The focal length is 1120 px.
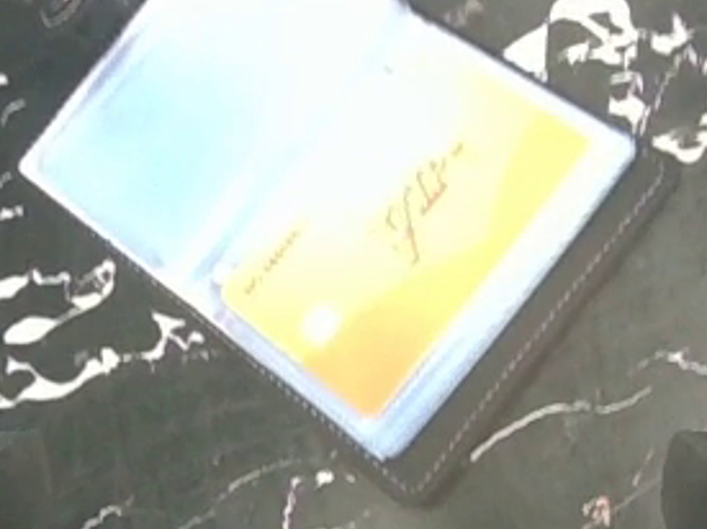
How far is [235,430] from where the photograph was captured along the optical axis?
0.925 feet

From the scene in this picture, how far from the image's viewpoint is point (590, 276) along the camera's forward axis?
26.2cm

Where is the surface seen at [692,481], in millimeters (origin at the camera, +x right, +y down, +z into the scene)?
(41, 26, 134)

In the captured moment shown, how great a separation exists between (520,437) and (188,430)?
0.085 metres

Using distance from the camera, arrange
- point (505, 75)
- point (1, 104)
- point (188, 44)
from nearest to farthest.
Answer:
point (505, 75)
point (188, 44)
point (1, 104)

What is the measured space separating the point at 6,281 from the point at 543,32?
0.534ft

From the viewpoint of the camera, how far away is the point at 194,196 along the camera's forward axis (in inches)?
11.61

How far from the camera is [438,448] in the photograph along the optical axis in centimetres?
25.6

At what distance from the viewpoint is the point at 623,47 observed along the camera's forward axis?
28.2cm

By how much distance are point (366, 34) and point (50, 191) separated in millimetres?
98

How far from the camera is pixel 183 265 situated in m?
0.290

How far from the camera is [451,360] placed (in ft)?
0.850

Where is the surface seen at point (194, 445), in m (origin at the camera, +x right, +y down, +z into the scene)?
(-0.041, 0.046, 0.284)

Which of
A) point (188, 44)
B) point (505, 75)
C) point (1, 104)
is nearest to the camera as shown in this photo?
point (505, 75)

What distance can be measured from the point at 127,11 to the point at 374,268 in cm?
11.9

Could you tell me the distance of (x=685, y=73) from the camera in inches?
10.85

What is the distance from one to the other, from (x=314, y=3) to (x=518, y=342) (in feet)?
0.361

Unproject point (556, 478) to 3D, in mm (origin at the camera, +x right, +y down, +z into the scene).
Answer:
(47, 50, 255)

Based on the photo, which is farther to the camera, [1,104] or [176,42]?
[1,104]

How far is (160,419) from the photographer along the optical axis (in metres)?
0.289

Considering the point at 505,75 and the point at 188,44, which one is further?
the point at 188,44
